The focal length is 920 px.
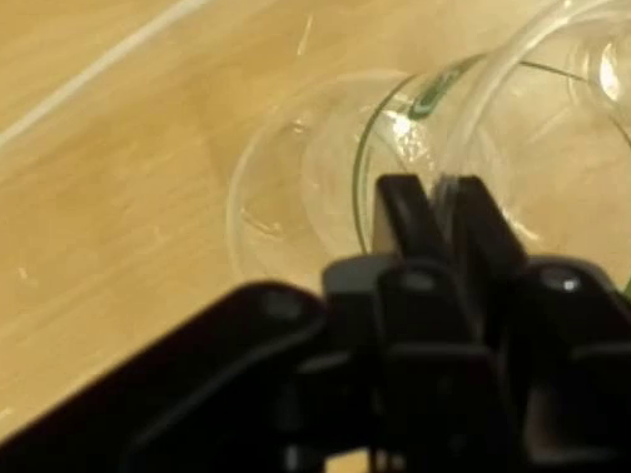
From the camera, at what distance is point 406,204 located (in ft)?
0.513

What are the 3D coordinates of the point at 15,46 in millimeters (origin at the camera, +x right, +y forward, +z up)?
(-122, 367, 77)

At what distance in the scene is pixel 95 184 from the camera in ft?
1.245

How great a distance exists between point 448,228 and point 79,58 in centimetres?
25.7

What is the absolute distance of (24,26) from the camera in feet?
1.207

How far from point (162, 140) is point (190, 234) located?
42 mm

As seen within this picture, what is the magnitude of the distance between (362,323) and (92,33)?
0.284 m

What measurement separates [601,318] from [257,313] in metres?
0.044

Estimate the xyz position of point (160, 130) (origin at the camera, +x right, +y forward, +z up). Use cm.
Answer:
(-6.5, 38.4, 4.5)

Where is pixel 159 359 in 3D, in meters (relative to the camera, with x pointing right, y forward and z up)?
(-0.018, 0.108, -0.014)

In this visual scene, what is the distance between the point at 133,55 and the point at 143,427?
0.305m

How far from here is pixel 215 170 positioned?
391 millimetres

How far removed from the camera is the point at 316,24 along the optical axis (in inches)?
15.65

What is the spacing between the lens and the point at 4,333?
376 millimetres

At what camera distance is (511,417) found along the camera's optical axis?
0.093 metres

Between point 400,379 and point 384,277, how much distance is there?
0.032 metres

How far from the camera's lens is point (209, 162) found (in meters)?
0.390

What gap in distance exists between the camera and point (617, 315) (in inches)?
4.70
